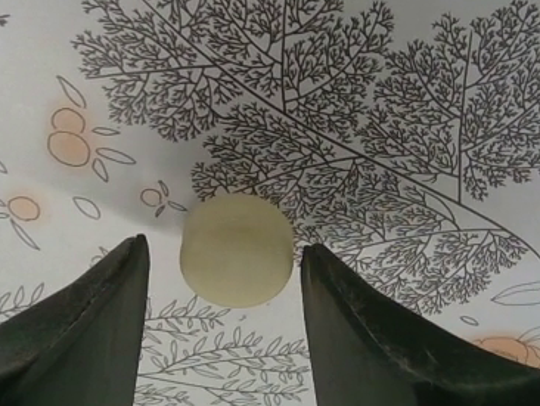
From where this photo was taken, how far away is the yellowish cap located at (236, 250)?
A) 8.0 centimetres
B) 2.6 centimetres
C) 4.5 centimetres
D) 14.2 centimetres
D
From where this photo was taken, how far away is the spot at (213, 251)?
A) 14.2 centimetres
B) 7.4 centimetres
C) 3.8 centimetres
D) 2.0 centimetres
A
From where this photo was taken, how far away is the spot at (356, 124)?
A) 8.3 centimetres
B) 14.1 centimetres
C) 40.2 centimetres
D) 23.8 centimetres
B
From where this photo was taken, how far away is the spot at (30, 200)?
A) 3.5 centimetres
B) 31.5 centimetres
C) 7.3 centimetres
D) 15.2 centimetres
D
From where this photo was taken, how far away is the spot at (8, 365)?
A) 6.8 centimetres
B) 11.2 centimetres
A
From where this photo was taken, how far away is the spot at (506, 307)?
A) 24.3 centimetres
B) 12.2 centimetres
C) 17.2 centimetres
C
